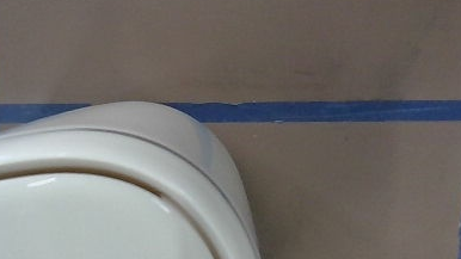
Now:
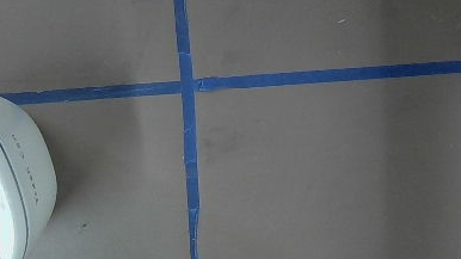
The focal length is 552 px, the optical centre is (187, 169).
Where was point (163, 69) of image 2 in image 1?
[449, 79]
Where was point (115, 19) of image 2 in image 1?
out of view
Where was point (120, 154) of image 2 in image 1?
[354, 213]
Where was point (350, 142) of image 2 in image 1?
out of view
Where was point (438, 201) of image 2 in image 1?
out of view
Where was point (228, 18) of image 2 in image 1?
out of view
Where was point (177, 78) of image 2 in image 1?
out of view
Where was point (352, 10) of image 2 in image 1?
out of view
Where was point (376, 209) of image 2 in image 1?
out of view
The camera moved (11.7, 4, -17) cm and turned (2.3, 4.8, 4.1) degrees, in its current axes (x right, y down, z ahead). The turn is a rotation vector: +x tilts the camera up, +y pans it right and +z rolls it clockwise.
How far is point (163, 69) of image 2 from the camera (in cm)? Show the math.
Match in image 1: (449, 79)
Lens distortion: small
Corrected for the turn = (449, 79) rotated by (-2.3, -4.8, -4.1) degrees = (387, 88)
Parallax in x = 387 - 163 = 224 px
Pixels from centre = 387 - 187 = 200 px
Depth = (focal length * move right - pixels from centre * move ahead) / parallax = (552 * 11.7 - 200 * (-17)) / 224 = (6458.4 - (-3400)) / 224 = 9858.4 / 224 = 44.0 cm
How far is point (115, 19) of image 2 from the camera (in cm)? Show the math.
Match in image 1: out of view, so can't triangulate
Depth by eye: about 43.0 cm
